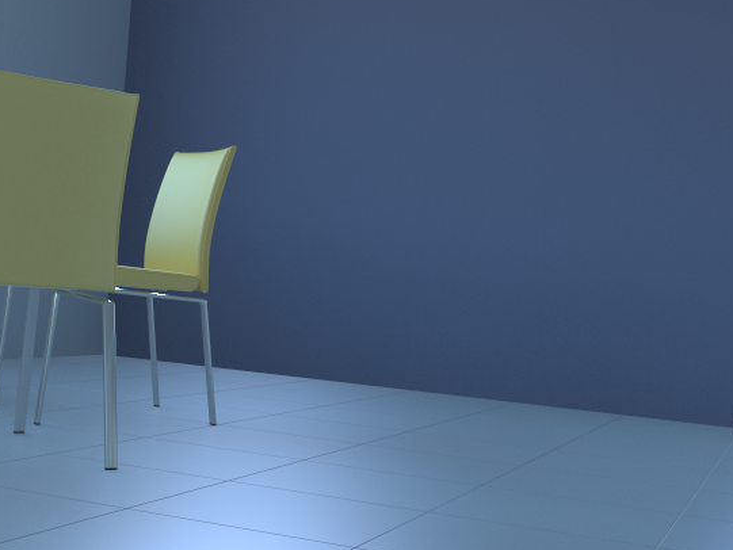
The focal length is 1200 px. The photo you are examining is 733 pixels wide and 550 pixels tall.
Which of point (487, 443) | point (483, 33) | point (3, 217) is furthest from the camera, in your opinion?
point (483, 33)

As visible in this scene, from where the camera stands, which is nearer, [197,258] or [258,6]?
[197,258]

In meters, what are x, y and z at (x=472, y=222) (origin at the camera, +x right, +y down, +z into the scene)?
(0.39, -0.19, 4.42)

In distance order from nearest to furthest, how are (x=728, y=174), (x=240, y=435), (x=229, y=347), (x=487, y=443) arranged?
(x=240, y=435), (x=487, y=443), (x=728, y=174), (x=229, y=347)

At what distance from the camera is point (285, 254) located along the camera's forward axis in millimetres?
4677

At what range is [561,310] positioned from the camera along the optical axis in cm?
429

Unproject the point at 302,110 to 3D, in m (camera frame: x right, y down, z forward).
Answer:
(-0.25, -0.64, 4.67)

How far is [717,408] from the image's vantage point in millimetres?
4097

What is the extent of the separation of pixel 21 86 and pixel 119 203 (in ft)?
0.99

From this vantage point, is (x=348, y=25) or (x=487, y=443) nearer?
(x=487, y=443)

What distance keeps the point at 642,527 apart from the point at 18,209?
123 cm

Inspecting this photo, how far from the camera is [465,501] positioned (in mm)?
2209

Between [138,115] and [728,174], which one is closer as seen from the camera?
[728,174]

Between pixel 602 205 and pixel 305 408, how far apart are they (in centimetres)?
139

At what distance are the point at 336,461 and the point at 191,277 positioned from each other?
646 millimetres

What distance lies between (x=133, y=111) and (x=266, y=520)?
31.9 inches

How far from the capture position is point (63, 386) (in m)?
3.58

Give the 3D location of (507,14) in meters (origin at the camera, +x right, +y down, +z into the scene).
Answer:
(0.51, -0.95, 4.40)

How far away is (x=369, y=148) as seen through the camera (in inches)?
180

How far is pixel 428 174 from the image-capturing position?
4.48m

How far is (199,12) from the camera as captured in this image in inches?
191

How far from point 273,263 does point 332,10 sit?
1.00 m

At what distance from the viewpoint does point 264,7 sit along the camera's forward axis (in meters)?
4.74
